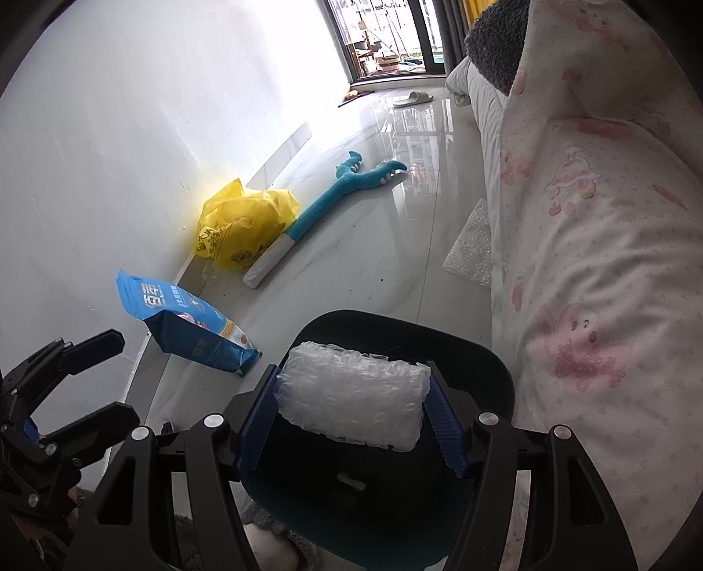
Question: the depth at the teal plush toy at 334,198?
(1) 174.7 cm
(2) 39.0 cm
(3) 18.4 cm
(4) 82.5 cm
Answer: 4

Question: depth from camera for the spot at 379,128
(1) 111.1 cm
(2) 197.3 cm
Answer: 1

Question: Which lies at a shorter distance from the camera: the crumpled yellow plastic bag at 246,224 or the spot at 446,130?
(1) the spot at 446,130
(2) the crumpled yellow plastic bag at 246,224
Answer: 2

